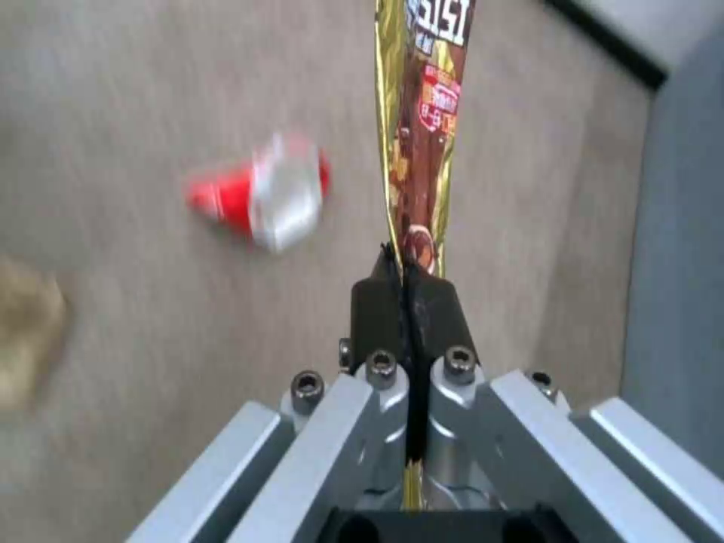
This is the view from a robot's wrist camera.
Tell me the distance from the viewpoint to the spot at pixel 173,446. Measure in centimetres.
30.1 cm.

How far away from the viewer does the spot at pixel 25,303 sit, in centimetres?
28.2 cm.

The spot at pixel 571,279 is how far from the spot at pixel 300,237, in centimetres?
39.2 cm.

checking depth order, the spot at pixel 535,170 or the spot at pixel 300,237 nearer the camera?
The spot at pixel 300,237.

